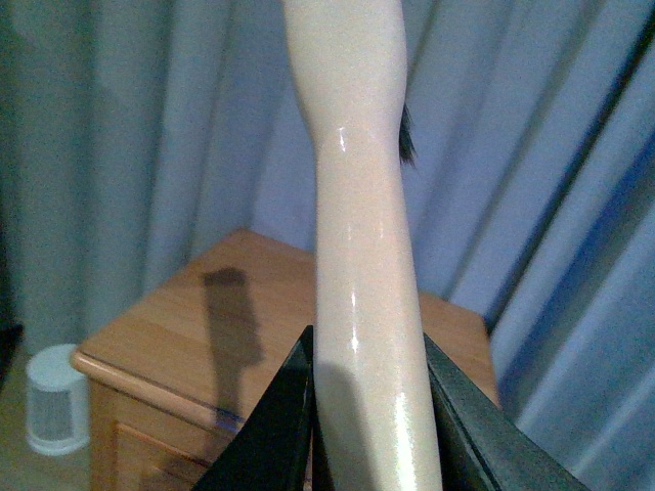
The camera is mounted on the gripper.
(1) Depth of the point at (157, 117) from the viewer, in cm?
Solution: 66.0 centimetres
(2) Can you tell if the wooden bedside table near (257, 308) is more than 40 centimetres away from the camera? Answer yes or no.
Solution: Yes
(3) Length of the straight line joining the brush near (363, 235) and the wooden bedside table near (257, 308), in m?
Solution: 0.515 metres
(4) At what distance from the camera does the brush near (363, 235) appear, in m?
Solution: 0.088 metres
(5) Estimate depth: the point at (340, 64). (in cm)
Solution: 10.5 centimetres
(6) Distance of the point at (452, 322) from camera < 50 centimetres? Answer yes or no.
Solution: No
